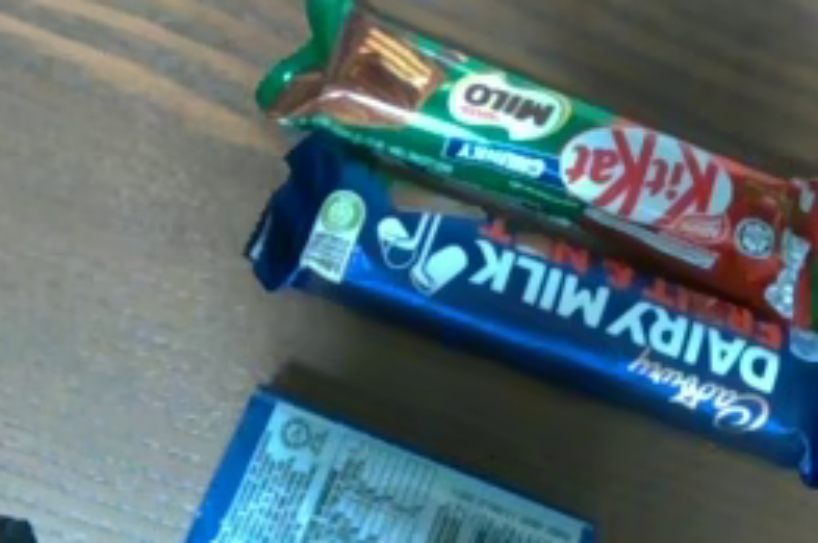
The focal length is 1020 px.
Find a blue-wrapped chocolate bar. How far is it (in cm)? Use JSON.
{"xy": [516, 294], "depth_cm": 22.2}
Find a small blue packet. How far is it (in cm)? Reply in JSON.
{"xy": [351, 532], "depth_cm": 19.9}
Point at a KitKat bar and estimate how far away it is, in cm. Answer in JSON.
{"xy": [738, 229], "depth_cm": 23.2}
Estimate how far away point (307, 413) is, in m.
0.204
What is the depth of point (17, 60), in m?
0.234
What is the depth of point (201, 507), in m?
0.195
